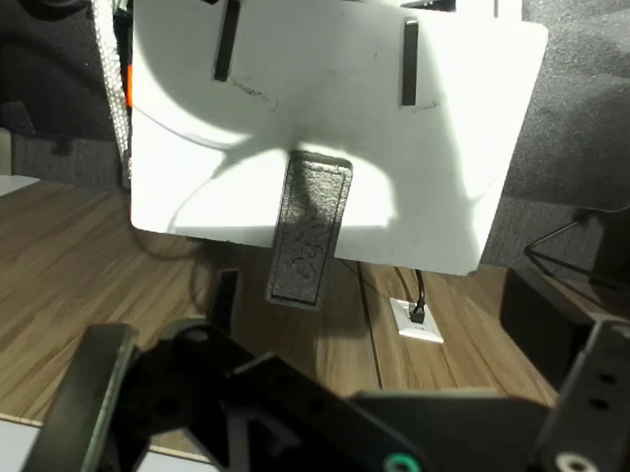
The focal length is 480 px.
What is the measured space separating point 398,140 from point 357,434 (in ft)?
1.099

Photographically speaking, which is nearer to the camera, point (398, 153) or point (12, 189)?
point (398, 153)

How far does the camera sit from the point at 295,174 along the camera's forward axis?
15.21 inches

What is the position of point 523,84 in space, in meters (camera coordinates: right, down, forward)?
(0.156, -0.114, 0.372)

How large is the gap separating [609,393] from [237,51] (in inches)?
13.65

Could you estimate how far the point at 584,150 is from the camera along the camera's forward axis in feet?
1.474

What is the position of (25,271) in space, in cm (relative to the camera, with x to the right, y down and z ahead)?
(-53.0, 6.4, 85.4)

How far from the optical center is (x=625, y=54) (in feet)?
1.383

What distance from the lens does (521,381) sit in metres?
0.859

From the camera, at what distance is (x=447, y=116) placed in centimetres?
38.1

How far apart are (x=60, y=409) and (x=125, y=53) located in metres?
0.366

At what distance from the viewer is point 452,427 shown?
0.089 meters

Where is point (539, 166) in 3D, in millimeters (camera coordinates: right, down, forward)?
(207, -64, 458)

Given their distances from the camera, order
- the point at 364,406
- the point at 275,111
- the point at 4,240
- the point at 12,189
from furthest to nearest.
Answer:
the point at 12,189 → the point at 4,240 → the point at 275,111 → the point at 364,406

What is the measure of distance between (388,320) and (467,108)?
65.3cm

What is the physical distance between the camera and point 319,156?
389 millimetres

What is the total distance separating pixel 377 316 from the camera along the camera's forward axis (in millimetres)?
975

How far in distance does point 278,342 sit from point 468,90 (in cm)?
55.2

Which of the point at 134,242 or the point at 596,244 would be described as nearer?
the point at 134,242

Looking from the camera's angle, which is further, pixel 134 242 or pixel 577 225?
pixel 577 225

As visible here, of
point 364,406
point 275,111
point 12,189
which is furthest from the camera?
point 12,189

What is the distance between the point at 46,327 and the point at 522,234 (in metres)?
1.234

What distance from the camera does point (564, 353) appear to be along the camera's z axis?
0.130 metres
